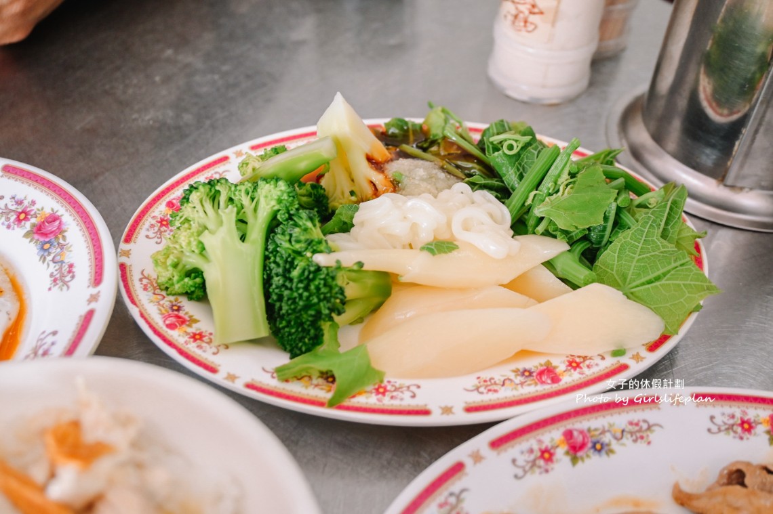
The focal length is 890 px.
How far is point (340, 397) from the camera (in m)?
0.333
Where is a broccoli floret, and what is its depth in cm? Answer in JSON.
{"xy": [224, 250], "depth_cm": 37.2}
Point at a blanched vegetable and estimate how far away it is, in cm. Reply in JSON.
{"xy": [456, 341], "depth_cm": 35.2}
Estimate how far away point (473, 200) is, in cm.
41.3
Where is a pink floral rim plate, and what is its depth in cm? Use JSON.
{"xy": [313, 393], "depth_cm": 33.8}
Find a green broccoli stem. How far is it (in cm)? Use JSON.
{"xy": [235, 282], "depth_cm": 36.5}
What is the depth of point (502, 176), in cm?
43.9
